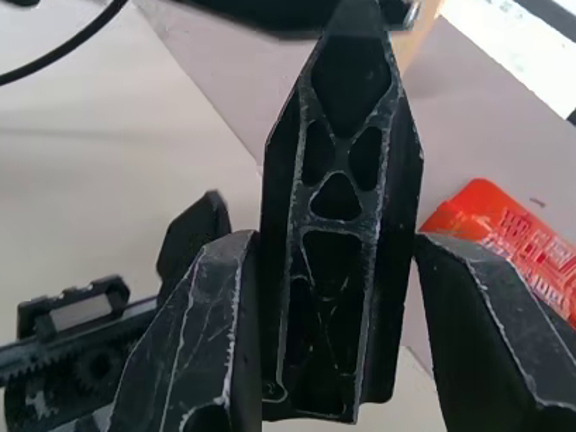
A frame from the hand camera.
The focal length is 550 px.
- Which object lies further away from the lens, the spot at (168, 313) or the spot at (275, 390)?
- the spot at (275, 390)
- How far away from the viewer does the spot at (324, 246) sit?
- 0.087 meters
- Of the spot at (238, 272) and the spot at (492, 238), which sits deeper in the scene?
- the spot at (492, 238)
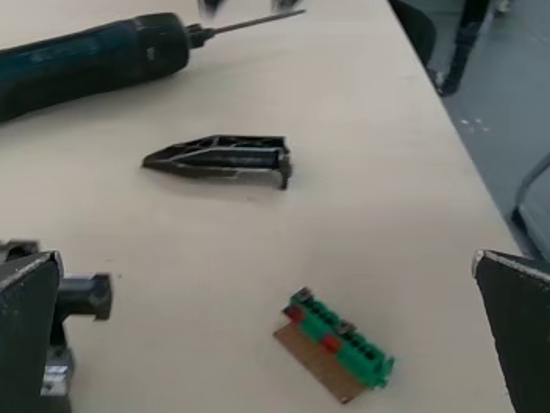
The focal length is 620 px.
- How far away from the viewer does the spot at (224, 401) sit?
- 0.226 meters
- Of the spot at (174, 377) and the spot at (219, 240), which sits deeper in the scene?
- the spot at (219, 240)
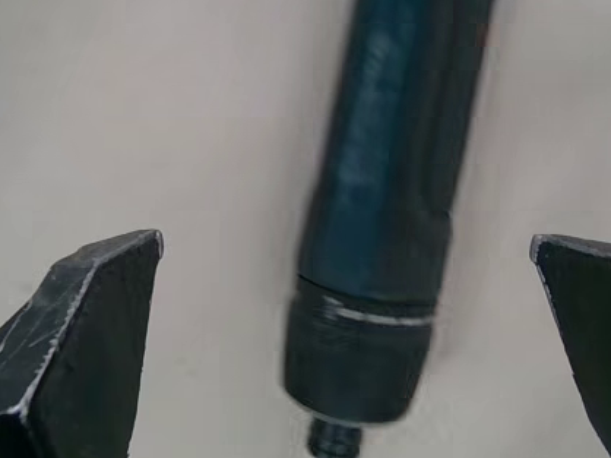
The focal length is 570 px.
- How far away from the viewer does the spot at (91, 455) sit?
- 0.071 meters
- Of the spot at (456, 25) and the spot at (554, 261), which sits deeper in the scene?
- the spot at (456, 25)
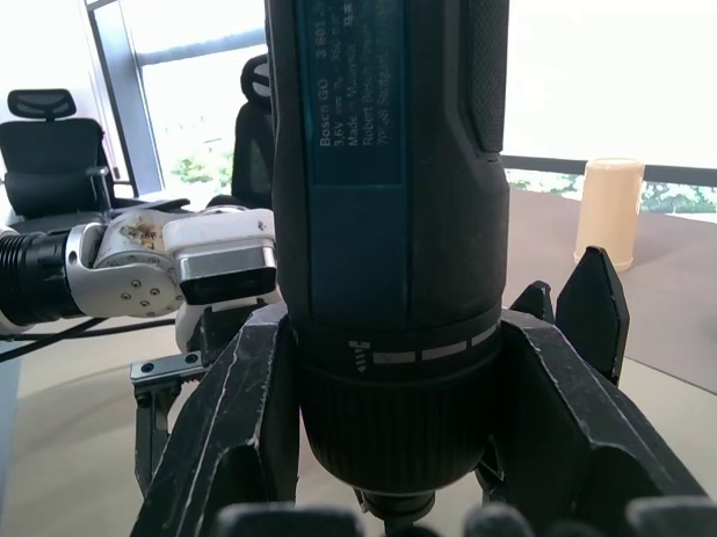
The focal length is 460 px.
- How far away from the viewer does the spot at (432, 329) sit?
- 0.067 meters
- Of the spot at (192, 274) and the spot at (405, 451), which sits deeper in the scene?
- the spot at (192, 274)
